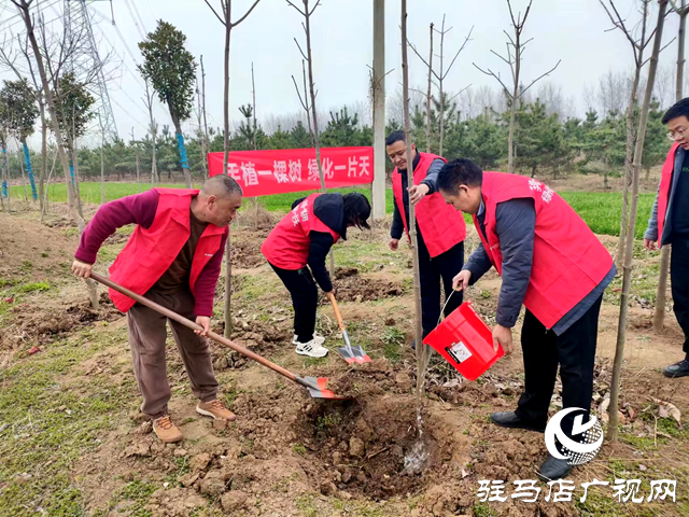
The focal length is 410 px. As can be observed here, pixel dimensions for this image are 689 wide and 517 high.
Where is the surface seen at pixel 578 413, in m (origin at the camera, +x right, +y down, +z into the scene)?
(1.15, 0.76, 2.03)

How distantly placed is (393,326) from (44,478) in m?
2.77

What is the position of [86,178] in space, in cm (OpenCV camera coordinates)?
(-2481, -772, 3969)

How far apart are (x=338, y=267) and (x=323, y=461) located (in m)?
3.74

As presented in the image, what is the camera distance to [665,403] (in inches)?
102

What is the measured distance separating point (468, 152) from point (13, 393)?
21.1 metres

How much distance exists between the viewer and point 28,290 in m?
5.50

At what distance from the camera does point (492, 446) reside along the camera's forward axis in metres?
2.21

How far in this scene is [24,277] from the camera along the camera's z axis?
19.3 ft

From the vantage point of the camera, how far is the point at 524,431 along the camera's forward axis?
2.35 m

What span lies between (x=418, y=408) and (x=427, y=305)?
1.11 m

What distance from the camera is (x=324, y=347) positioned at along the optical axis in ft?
12.0

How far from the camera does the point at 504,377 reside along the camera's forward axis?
309cm

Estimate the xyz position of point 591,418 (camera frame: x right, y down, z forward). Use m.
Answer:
(1.24, 0.80, 2.06)

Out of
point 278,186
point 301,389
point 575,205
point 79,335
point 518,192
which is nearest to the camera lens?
point 518,192

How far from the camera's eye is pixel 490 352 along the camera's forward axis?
2.18 m

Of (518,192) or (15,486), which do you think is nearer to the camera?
(518,192)

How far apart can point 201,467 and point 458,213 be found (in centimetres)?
240

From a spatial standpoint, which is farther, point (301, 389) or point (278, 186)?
point (278, 186)

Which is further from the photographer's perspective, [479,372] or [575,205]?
[575,205]

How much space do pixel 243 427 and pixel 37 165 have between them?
32.5m

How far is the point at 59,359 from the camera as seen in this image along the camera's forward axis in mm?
3582

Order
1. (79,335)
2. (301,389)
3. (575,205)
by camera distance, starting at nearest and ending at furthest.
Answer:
(301,389), (79,335), (575,205)
